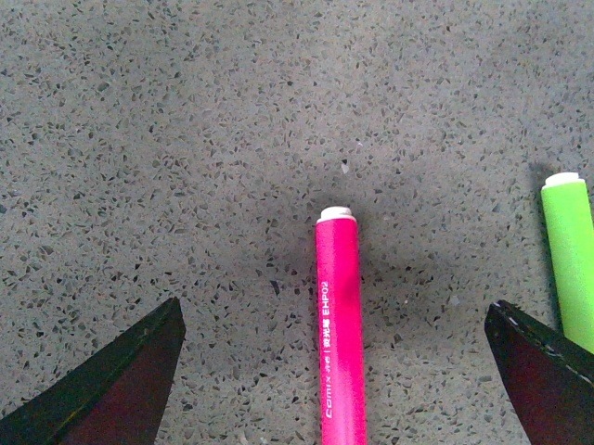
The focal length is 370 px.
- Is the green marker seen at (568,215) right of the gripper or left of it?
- Pretty sure it's right.
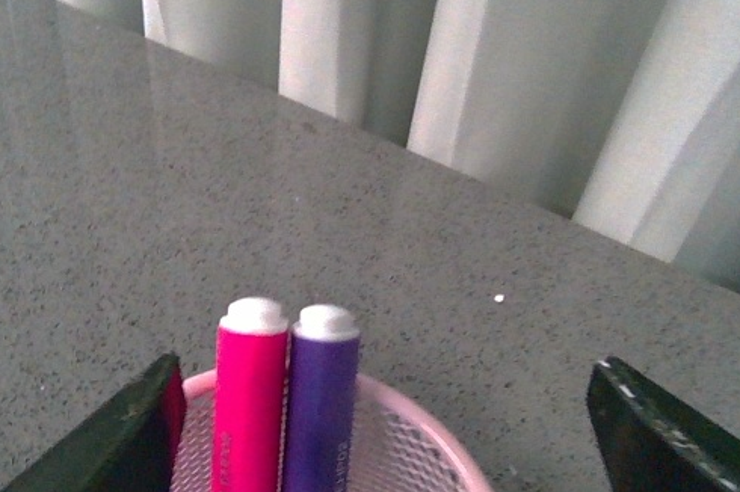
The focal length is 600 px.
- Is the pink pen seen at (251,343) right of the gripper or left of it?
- Pretty sure it's left.
